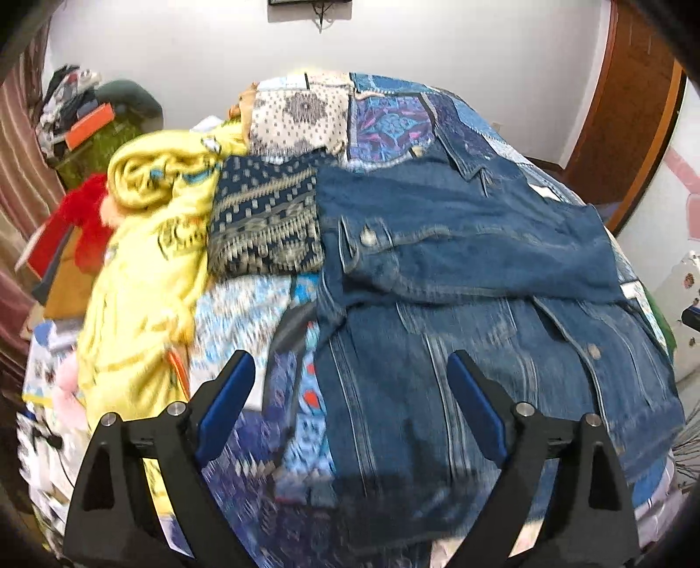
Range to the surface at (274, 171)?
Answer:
Around 38.8 cm.
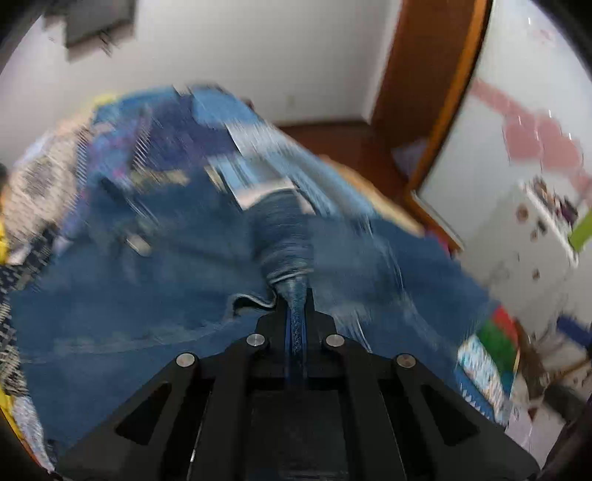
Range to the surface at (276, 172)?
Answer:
Around 36.8 cm.
